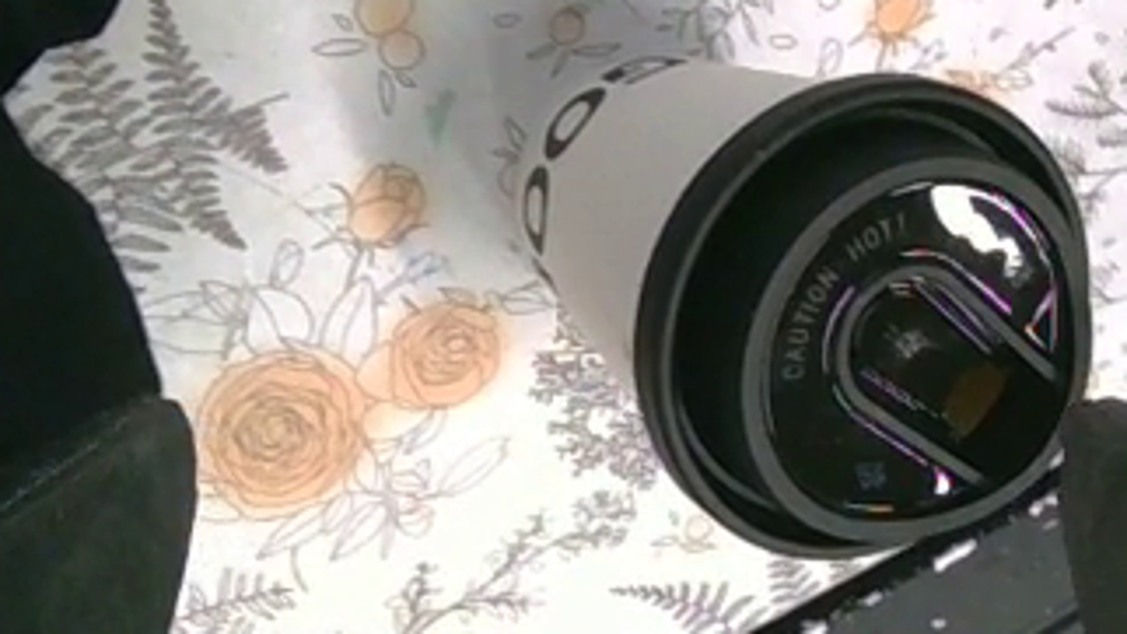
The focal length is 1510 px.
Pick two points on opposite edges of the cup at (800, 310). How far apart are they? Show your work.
Actual size ≈ 8.5 cm
Edges: (782, 553), (818, 81)
Size in pixels = √((818 − 782)² + (553 − 81)²) = 473 px
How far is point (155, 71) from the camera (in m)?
0.313
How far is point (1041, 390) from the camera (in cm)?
26.9
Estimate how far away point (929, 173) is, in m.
0.249
